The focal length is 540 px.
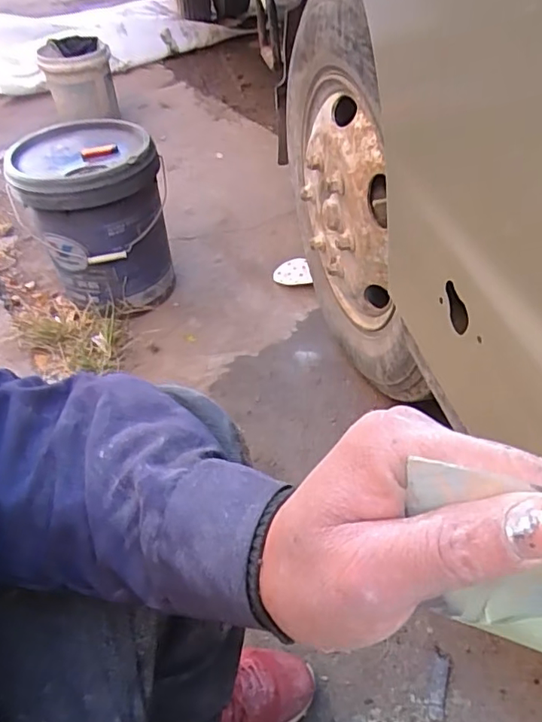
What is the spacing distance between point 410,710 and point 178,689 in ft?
1.227

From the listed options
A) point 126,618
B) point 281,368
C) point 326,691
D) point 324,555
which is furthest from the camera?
point 281,368

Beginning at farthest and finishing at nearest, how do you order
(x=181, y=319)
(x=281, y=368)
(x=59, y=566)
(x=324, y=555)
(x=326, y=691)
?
(x=181, y=319), (x=281, y=368), (x=326, y=691), (x=59, y=566), (x=324, y=555)

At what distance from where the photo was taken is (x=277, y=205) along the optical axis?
5.821 ft

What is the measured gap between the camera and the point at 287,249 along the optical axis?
1582 mm

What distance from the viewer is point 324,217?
989 millimetres

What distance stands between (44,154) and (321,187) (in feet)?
2.222

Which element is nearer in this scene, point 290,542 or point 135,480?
point 290,542

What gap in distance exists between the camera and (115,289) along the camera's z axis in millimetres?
1305

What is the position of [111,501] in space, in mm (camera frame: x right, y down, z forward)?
(-76, 68, 265)

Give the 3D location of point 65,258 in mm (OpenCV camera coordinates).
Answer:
(-468, -234, 1262)

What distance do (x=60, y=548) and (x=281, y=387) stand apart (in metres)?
0.923

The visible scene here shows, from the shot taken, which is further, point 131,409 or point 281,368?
point 281,368

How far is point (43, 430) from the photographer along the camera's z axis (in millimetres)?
312

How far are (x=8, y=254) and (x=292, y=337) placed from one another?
0.912 m

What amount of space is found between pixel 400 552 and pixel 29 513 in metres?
0.197

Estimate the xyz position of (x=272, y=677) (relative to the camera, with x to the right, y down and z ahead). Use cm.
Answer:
(0.2, 42.4, 72.7)

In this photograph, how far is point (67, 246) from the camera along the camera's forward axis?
48.44 inches

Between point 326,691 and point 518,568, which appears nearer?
point 518,568

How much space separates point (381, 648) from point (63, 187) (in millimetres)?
1006

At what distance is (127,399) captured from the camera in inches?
12.44

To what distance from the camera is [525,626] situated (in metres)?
0.191

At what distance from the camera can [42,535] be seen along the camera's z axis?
0.282 meters
